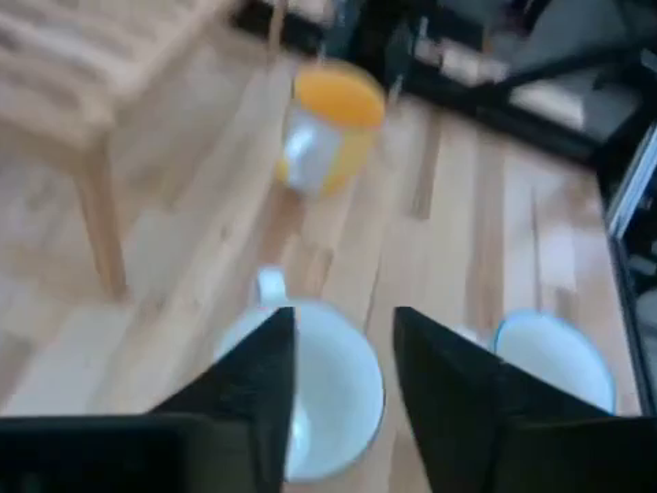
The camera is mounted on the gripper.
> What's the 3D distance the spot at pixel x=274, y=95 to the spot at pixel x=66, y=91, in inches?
I get 13.9in.
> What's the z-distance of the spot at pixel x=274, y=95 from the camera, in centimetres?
The camera is 55.3cm from the spot at pixel x=274, y=95.
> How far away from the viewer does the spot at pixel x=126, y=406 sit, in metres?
0.302m, roughly.
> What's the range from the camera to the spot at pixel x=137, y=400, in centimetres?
Looks like 30.6cm.
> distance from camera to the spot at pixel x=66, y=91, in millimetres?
The camera is 223mm from the spot at pixel x=66, y=91.
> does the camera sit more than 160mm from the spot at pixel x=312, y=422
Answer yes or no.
Yes.
